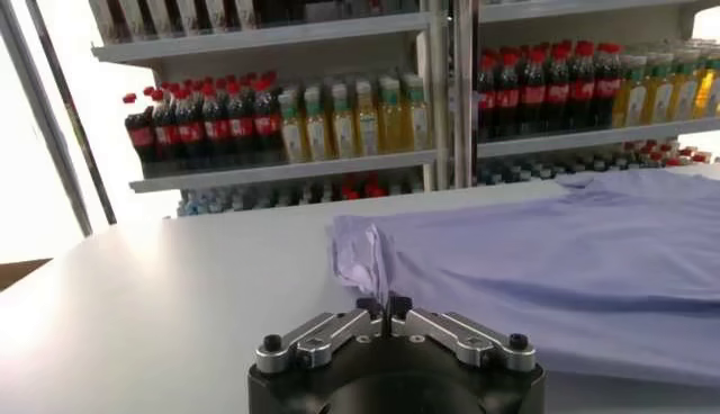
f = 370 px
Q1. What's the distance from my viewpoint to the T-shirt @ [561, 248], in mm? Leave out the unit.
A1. 360

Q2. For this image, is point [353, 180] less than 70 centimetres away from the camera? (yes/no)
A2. no

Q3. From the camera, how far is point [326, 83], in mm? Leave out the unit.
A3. 1154

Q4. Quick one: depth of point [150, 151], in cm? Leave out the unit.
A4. 104.9

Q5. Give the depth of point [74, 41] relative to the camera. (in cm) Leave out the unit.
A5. 149.6

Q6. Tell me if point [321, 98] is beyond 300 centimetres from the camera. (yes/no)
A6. no

